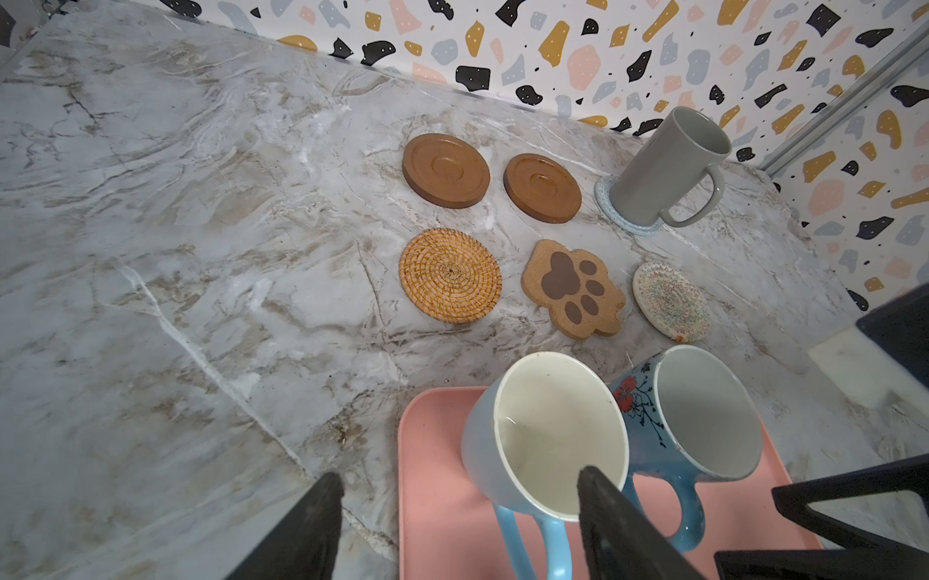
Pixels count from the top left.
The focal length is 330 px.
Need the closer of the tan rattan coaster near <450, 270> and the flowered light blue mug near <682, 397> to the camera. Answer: The flowered light blue mug is the nearer one.
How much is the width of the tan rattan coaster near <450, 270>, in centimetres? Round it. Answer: Around 11 cm, I'd say.
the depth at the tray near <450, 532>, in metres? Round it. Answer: 0.23 m or so.
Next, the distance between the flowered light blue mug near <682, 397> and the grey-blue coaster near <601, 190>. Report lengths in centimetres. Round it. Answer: Estimated: 31 cm.
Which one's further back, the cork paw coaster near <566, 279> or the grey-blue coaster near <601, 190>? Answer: I'd go with the grey-blue coaster.
